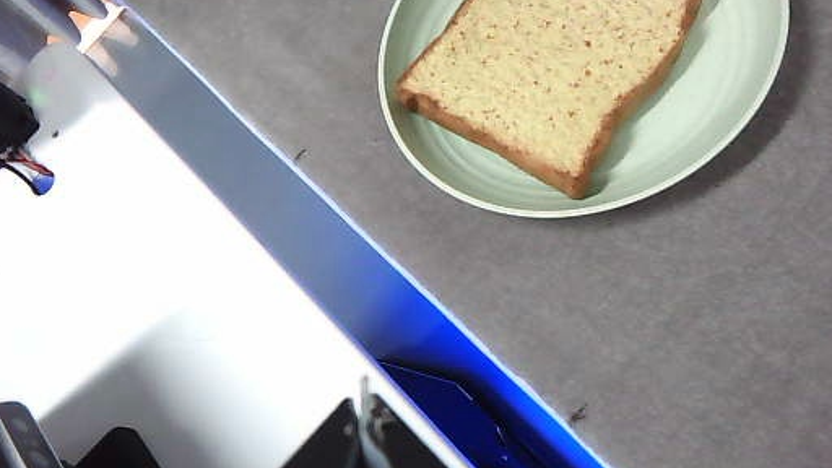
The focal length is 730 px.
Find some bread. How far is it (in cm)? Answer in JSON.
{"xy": [558, 41], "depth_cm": 37.1}
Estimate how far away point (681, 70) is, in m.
0.361
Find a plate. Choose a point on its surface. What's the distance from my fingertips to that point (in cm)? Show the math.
Where the fingertips would meet: at (363, 415), depth ~ 13.4 cm
Plate: at (741, 49), depth ~ 35.3 cm
Forward = object depth - fingertip depth = 35.3 - 13.4 = 21.9 cm
Right of the fingertips ~ 18.1 cm
Down from the fingertips ~ -13.4 cm
Straight-line distance = sqrt(forward**2 + right**2 + down**2) = sqrt(21.9**2 + 18.1**2 + (-13.4)**2) = 31.4 cm
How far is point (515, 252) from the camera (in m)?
0.369
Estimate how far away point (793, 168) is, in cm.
33.0
